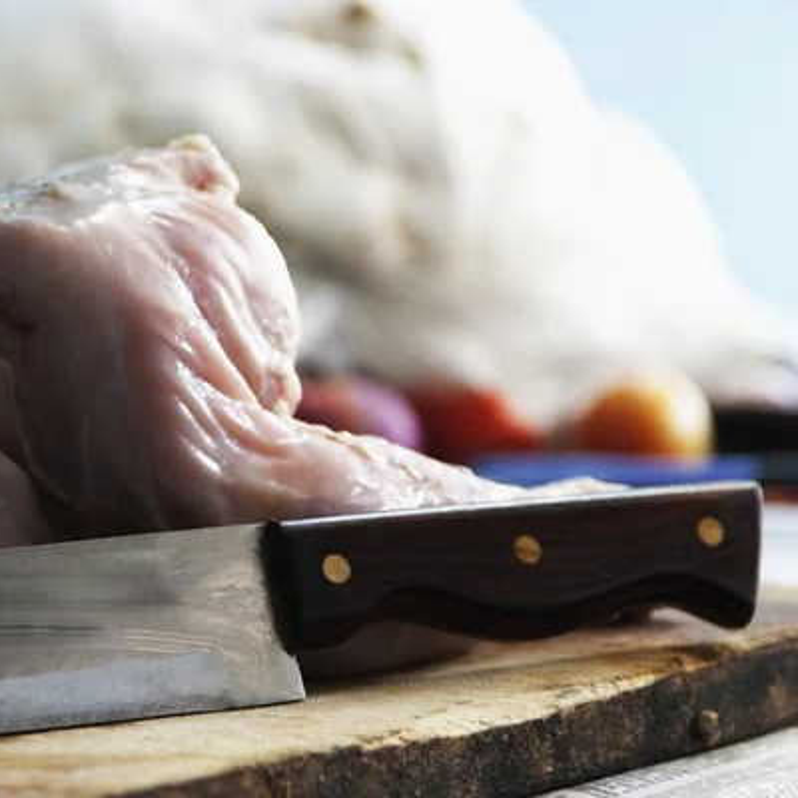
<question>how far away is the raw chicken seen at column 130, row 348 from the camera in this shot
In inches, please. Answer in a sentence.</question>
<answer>The estimated depth of the raw chicken seen at column 130, row 348 from the camera is 30.1 inches.</answer>
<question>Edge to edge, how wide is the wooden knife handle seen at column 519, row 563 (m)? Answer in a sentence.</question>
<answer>From the image, the width of the wooden knife handle seen at column 519, row 563 is estimated at 0.034 meters.</answer>
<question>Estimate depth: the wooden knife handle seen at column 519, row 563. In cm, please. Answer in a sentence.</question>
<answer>Seen from the camera, the wooden knife handle seen at column 519, row 563 lies at a depth of 75.8 centimeters.</answer>
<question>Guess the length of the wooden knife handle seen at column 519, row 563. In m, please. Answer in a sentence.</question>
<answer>The overall length of the wooden knife handle seen at column 519, row 563 works out to 0.123 meters.</answer>
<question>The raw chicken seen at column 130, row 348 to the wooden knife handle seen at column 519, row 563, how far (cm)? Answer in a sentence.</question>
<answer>Taking depth into account, the raw chicken seen at column 130, row 348 and the wooden knife handle seen at column 519, row 563 are 11.2 centimeters apart.</answer>
